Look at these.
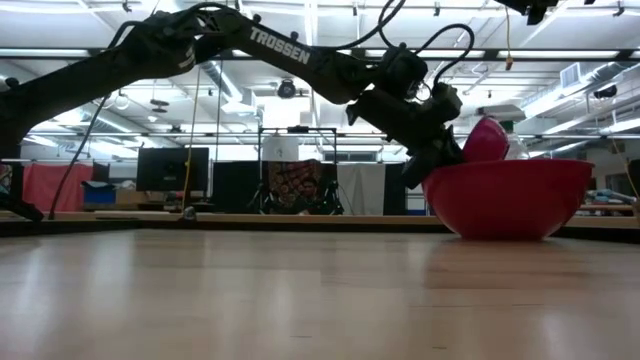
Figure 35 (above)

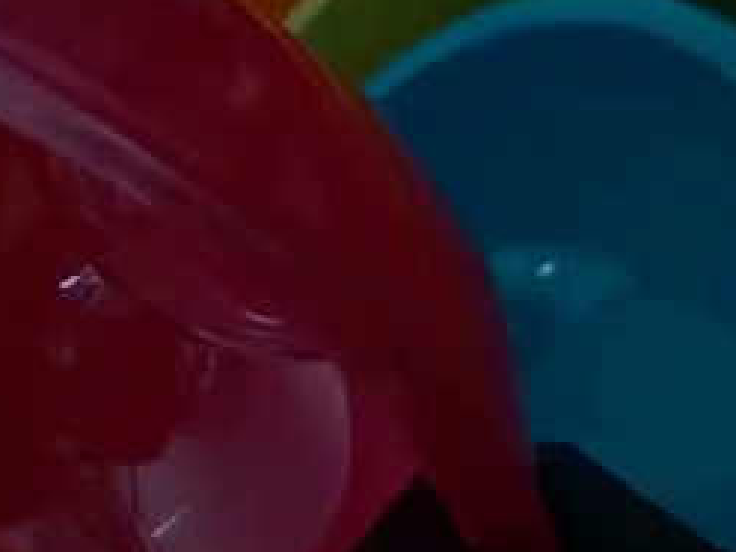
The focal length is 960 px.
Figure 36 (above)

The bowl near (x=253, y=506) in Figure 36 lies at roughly 13.8 centimetres from the camera.
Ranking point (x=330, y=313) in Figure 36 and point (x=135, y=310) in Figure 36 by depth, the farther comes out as point (x=135, y=310) in Figure 36.
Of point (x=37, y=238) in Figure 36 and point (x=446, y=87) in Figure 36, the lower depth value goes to point (x=37, y=238) in Figure 36.
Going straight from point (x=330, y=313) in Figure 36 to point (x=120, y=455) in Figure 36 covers 8.6 centimetres.
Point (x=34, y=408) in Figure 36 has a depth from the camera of 14.6 centimetres.
